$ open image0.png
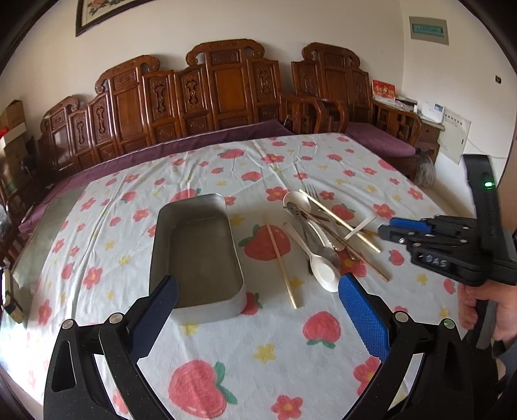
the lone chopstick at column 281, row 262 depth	0.30 m
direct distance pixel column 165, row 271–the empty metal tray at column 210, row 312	0.12 m
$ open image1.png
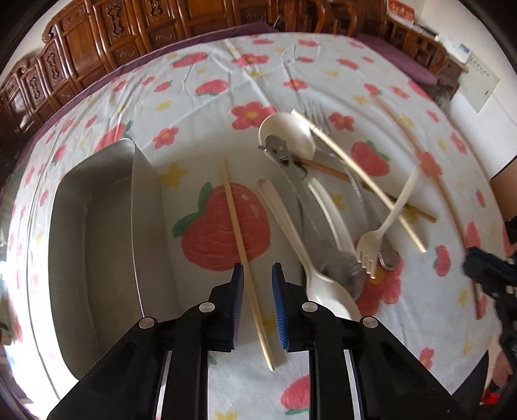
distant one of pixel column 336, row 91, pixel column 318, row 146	Pixel column 336, row 91
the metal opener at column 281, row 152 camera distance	0.16 m
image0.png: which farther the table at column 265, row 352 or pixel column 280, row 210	Pixel column 280, row 210
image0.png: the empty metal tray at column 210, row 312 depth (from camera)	0.21 m
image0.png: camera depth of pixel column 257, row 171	0.51 m
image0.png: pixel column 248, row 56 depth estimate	0.98 m
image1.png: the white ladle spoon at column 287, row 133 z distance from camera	0.18 m
